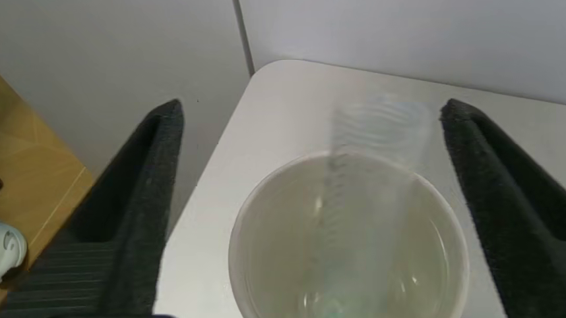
Is the spot at x=434, y=288 more remote from the camera than the spot at x=233, y=176?
[1] Yes
[2] No

2

How far from the camera would you say the spot at x=72, y=180 is?
[1] 194.2 cm
[2] 127.0 cm
[3] 297.1 cm
[4] 83.0 cm

2

how far between the spot at x=444, y=0 and the spot at x=233, y=176
[1] 33.3 cm
[2] 17.2 cm

2

Depth estimate for the spot at x=537, y=16, please.
[1] 23.8 cm
[2] 13.4 cm

1

Please report the distance between the lens and the spot at x=242, y=131.
[1] 19.8 cm
[2] 30.7 cm

2

Is the spot at x=271, y=94 at a shallower depth than the spot at x=444, y=0?
[1] Yes
[2] No

2

